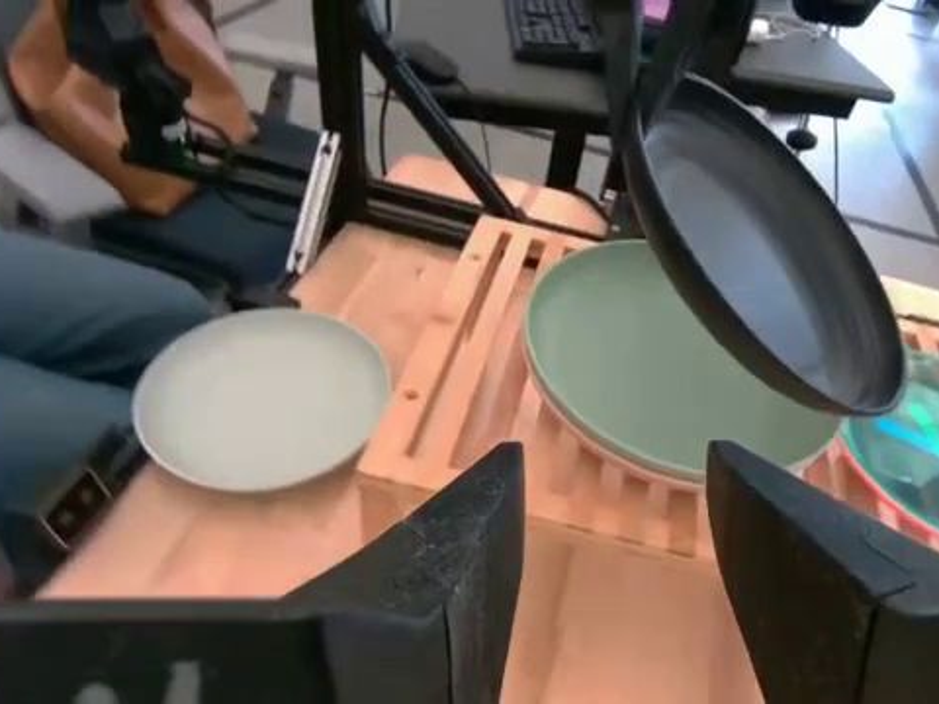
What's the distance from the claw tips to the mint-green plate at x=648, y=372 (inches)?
10.7
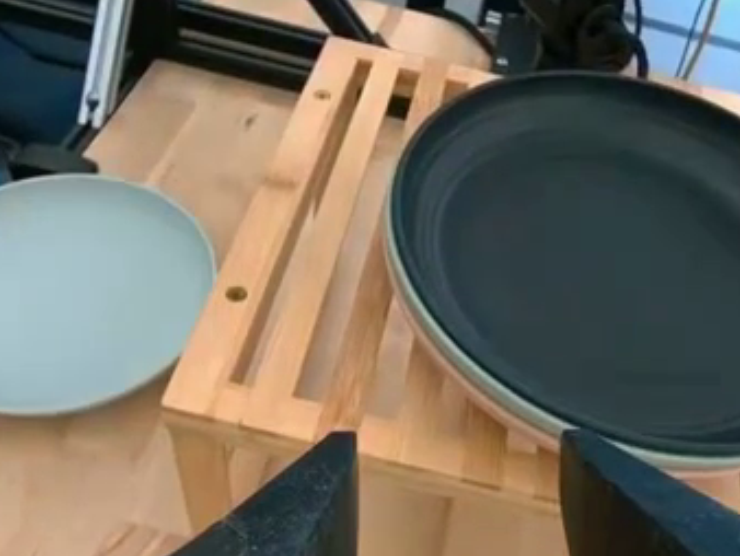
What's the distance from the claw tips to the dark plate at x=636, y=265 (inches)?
8.2
